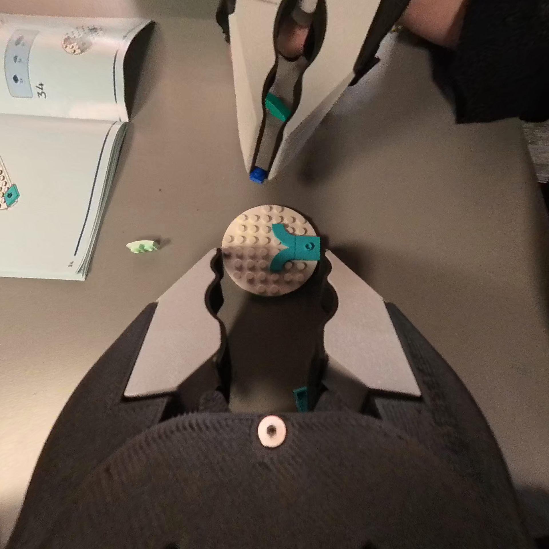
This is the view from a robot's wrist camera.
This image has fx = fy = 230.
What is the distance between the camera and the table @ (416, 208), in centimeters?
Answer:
16.5 centimeters.
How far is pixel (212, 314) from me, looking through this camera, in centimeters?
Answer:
8.8 centimeters.
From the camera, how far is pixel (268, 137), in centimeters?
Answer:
17.9 centimeters.
